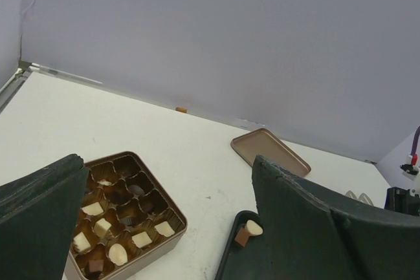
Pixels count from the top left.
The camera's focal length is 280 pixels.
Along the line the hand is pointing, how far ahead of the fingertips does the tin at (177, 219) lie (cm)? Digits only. 9.3
